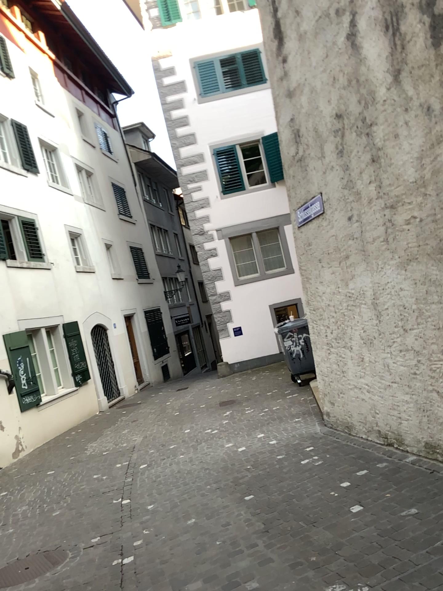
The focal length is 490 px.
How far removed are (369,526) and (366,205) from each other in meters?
2.51

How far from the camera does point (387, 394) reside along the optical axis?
447 centimetres

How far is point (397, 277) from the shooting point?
3949 millimetres

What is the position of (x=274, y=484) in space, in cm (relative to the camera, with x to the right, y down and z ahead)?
(51, 185, 462)

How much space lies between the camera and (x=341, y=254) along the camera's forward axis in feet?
16.3

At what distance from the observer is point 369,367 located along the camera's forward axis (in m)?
4.73

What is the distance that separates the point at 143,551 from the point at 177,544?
32 centimetres

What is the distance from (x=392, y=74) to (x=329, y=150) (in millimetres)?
1295

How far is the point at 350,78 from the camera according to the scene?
408 centimetres

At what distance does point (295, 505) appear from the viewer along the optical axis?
3973mm

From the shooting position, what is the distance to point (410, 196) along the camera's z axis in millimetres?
3549

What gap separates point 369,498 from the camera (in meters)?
3.63

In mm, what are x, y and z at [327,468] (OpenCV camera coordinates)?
(1003, 1679, 4582)

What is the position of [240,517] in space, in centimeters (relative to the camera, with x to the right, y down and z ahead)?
(17, 193, 414)

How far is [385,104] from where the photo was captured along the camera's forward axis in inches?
143
